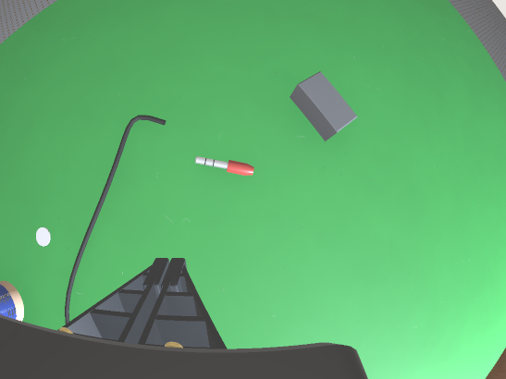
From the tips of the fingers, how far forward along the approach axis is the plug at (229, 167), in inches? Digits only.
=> 4.9
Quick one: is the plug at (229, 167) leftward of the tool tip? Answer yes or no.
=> No
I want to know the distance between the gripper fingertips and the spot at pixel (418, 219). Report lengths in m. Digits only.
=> 0.284
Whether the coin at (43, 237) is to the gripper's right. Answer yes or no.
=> No
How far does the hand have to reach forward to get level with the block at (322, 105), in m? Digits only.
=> 0.141
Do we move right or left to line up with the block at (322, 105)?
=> right
